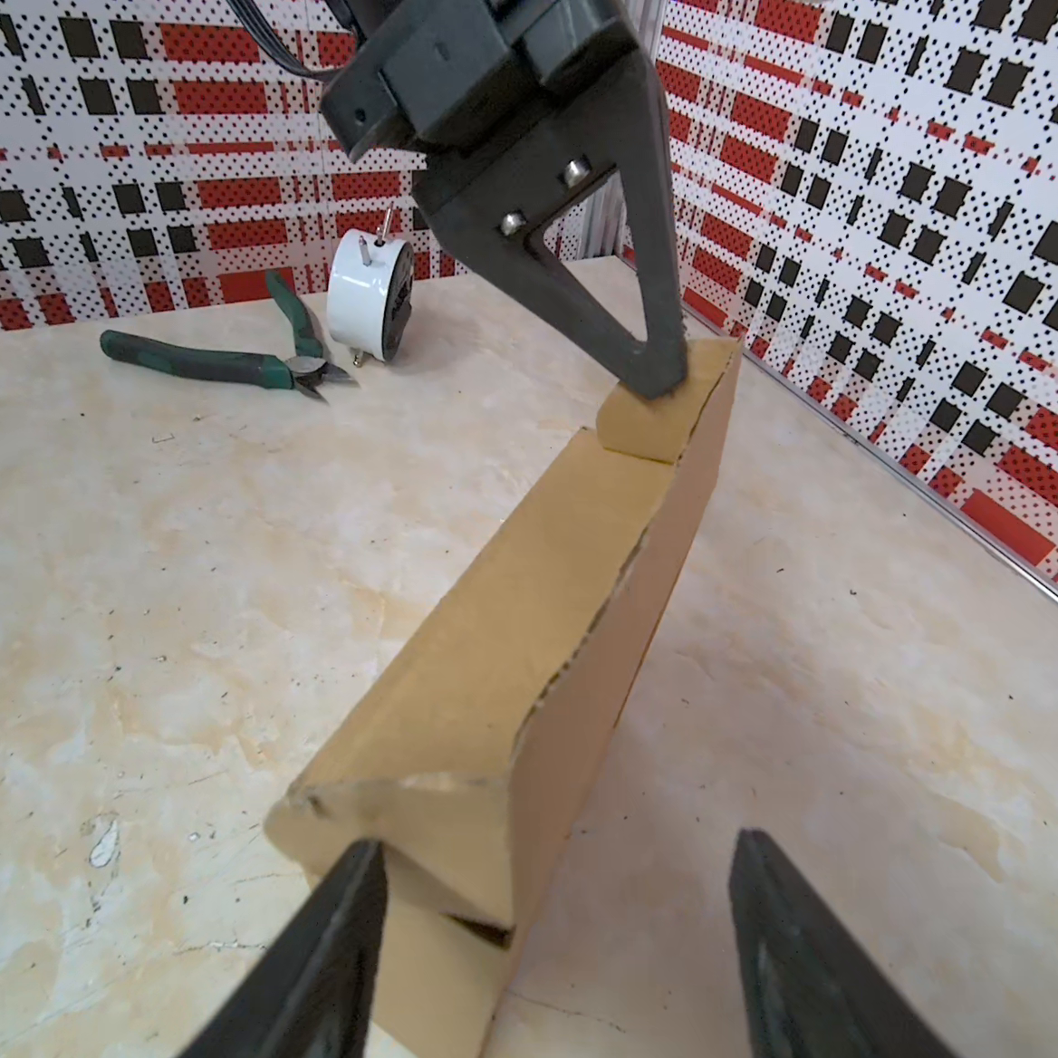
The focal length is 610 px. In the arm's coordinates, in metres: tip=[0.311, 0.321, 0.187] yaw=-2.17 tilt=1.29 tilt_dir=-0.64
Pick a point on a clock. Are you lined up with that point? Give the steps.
Clock: at (369, 293)
Going straight down, the gripper lands at: (535, 903)
Error right in the picture: about -0.114 m
Error up in the picture: about 0.402 m
Picture right, in the arm's axes = (cos(yaw), sin(yaw)) = (cos(-2.17), sin(-2.17)) = (-0.564, -0.826)
Picture up, in the arm's axes = (-sin(yaw), cos(yaw)) = (0.826, -0.564)
Move = error right * picture right + error up * picture up = -0.114 * (-0.564, -0.826) + 0.402 * (0.826, -0.564) = (0.396, -0.133) m
New position = tip + move = (0.311, 0.321) + (0.396, -0.133) = (0.707, 0.188) m
Length of the move = sqrt(0.396^2 + (-0.133)^2) = 0.418 m
Lined up (within 0.02 m)? 0.418 >= 0.02, so no
